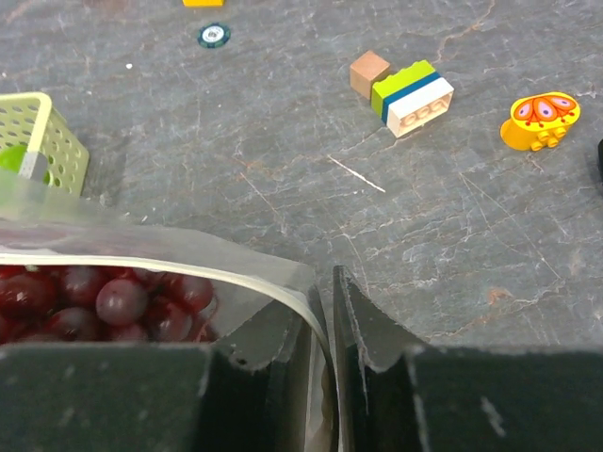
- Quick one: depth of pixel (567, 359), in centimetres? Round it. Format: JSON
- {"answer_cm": 3}
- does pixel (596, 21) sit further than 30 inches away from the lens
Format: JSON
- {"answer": false}
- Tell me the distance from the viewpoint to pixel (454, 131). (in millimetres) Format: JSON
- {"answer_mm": 401}
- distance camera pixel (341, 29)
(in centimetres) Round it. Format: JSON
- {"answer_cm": 48}
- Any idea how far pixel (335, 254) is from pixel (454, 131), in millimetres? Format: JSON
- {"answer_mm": 177}
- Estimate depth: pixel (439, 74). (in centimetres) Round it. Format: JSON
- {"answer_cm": 43}
